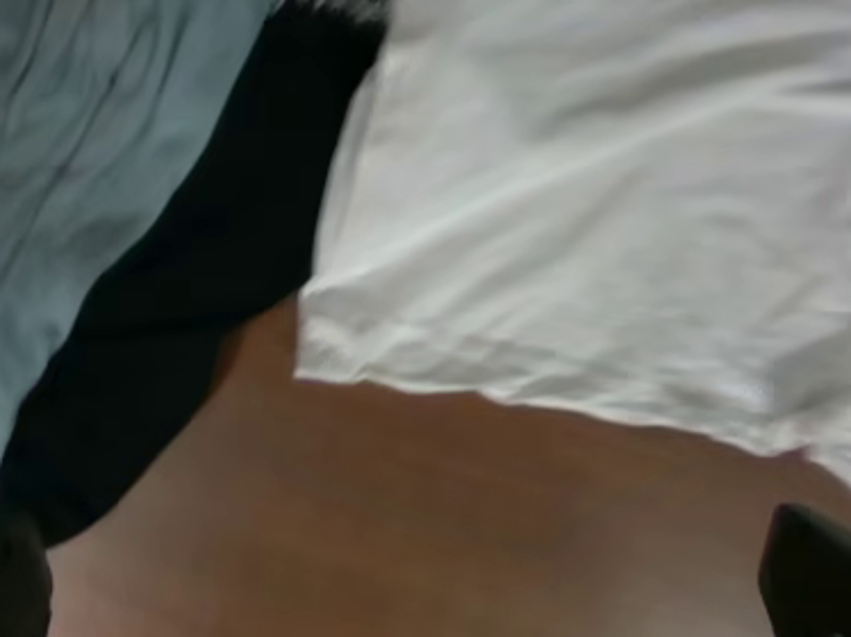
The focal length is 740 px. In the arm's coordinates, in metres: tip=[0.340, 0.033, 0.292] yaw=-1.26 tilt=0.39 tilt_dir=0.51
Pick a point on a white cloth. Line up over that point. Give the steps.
White cloth: pixel (731, 208)
Spot straight below the gripper: (453, 308)
Error right in the picture: about 0.140 m
Error up in the picture: about 0.055 m
Picture right, in the arm's axes = (cos(yaw), sin(yaw)) = (cos(-1.26), sin(-1.26)) = (0.306, -0.952)
Picture up, in the arm's axes = (-sin(yaw), cos(yaw)) = (0.952, 0.306)
Move = error right * picture right + error up * picture up = 0.140 * (0.306, -0.952) + 0.055 * (0.952, 0.306) = (0.095, -0.116) m
Goal = tip + move = (0.340, 0.033) + (0.095, -0.116) = (0.435, -0.083) m
Distance to move = sqrt(0.095^2 + (-0.116)^2) = 0.150 m
Lined up to begin with (within 0.02 m)? 0.150 >= 0.02, so no
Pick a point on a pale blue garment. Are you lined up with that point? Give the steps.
Pale blue garment: pixel (42, 7)
Spot straight below the gripper: (453, 308)
Error right in the picture: about -0.210 m
Error up in the picture: about 0.150 m
Picture right, in the arm's axes = (cos(yaw), sin(yaw)) = (cos(-1.26), sin(-1.26)) = (0.306, -0.952)
Picture up, in the arm's axes = (-sin(yaw), cos(yaw)) = (0.952, 0.306)
Move = error right * picture right + error up * picture up = -0.210 * (0.306, -0.952) + 0.150 * (0.952, 0.306) = (0.079, 0.246) m
Goal = tip + move = (0.340, 0.033) + (0.079, 0.246) = (0.419, 0.279) m
Distance to move = sqrt(0.079^2 + 0.246^2) = 0.258 m
Lined up (within 0.02 m)? 0.258 >= 0.02, so no
